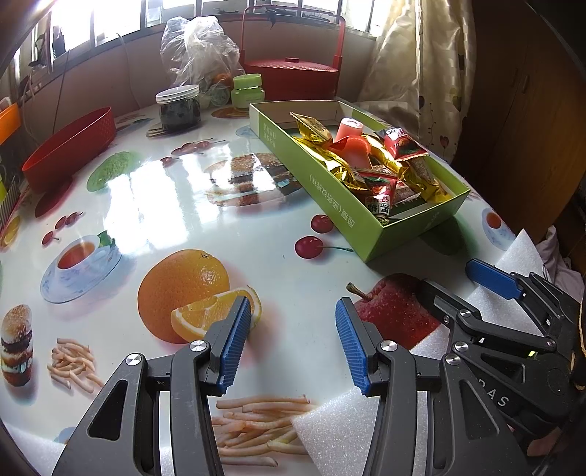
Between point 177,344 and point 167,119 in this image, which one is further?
point 167,119

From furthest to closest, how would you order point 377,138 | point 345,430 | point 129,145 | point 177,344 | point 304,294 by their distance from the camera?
point 129,145, point 377,138, point 304,294, point 177,344, point 345,430

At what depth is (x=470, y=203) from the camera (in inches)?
8.67

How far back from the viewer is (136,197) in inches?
7.06

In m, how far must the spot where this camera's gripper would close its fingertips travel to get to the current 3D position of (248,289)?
0.028

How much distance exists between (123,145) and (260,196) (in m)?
0.270

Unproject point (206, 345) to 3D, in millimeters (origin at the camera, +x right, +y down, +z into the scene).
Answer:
(-32, 38, 75)

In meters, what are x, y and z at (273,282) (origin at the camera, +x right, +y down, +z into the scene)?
(-0.011, 0.023, 0.140)

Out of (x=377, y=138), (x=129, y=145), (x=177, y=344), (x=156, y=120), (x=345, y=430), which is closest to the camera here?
(x=345, y=430)

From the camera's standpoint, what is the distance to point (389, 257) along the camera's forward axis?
15.9 cm

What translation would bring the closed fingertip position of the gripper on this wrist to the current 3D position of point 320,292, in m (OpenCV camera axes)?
(0.019, -0.006, 0.008)

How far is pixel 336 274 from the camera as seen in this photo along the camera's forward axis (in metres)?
0.147

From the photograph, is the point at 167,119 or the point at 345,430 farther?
the point at 167,119

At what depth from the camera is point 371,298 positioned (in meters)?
0.138

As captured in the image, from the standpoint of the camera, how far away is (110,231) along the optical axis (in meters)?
0.152

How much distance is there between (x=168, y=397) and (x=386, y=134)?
0.281 m

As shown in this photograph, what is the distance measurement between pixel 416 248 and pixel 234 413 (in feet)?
0.579

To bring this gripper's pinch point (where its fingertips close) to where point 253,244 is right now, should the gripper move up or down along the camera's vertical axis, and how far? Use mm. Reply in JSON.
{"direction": "up", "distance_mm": 36}

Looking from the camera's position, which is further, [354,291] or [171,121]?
[171,121]

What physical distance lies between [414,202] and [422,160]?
0.043 meters

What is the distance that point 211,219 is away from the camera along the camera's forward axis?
0.552ft

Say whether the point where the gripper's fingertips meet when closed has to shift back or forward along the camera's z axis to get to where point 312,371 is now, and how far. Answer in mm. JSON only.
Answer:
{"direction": "back", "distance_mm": 22}

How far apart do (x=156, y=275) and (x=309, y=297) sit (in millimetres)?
103

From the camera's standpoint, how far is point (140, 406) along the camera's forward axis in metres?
0.044

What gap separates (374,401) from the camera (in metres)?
0.094

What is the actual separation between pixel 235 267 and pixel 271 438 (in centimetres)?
10.7

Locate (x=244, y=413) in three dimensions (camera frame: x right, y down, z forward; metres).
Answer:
(-0.024, 0.086, 0.091)
